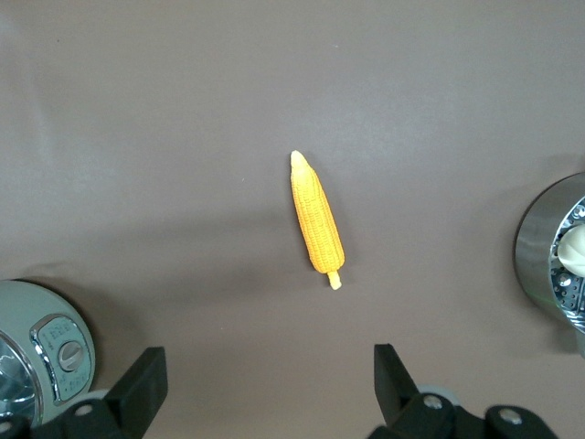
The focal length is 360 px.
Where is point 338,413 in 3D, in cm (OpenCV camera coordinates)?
(7.3, 31.9, 58.2)

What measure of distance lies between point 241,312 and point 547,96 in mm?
556

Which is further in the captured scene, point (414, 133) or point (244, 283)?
point (244, 283)

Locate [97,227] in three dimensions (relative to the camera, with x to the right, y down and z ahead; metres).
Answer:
(-0.310, 0.010, 0.552)

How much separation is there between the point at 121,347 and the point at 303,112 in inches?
18.80

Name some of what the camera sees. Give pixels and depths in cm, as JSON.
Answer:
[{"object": "corn", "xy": [316, 220], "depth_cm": 50.1}, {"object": "pot", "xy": [37, 347], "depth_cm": 45.6}]

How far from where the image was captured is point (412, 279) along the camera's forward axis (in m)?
0.547

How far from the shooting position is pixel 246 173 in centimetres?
53.3

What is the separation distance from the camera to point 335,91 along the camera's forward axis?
51.1cm

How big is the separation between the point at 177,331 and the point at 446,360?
1.429 feet

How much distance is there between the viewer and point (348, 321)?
1.838ft

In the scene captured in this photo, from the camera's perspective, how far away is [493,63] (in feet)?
1.635

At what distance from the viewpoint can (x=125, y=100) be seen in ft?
1.713

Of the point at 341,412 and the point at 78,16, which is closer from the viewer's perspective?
the point at 78,16

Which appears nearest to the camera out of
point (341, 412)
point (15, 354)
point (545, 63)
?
point (15, 354)

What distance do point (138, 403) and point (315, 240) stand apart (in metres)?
0.394

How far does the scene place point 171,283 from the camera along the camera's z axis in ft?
1.839

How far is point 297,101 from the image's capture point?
51.5 cm
